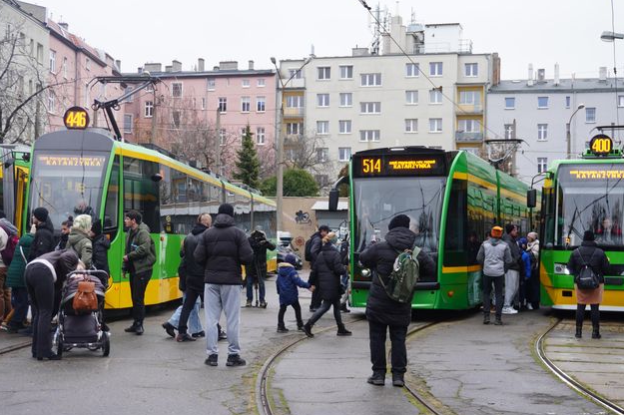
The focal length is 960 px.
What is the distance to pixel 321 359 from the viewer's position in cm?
1197

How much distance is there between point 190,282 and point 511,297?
9.05m

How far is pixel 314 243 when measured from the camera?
16842 mm

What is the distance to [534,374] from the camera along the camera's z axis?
435 inches

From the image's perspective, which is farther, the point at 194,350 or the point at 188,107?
the point at 188,107

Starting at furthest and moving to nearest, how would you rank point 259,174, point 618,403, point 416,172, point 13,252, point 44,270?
point 259,174
point 416,172
point 13,252
point 44,270
point 618,403

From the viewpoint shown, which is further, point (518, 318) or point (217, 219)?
point (518, 318)

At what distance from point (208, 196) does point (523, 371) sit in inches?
538

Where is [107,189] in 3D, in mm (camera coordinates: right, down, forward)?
(-3476, -314, 16293)

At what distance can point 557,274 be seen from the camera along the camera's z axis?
18.3m

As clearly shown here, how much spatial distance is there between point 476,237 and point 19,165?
29.4ft

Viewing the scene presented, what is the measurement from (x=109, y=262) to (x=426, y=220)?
5.62m

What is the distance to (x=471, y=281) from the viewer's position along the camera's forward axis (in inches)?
733

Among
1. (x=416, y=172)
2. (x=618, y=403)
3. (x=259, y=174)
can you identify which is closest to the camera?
(x=618, y=403)

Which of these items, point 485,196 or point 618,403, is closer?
point 618,403

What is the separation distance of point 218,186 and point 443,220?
989 centimetres

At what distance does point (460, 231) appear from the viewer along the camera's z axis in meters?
17.6

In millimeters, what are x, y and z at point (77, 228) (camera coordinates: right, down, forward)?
(-2991, 274, 12229)

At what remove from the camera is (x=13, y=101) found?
31418mm

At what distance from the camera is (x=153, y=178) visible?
18200 mm

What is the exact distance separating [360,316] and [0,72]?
759 inches

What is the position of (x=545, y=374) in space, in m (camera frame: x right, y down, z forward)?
(2.69, 1.93, 11.05)

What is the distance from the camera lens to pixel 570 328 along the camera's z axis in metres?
17.3
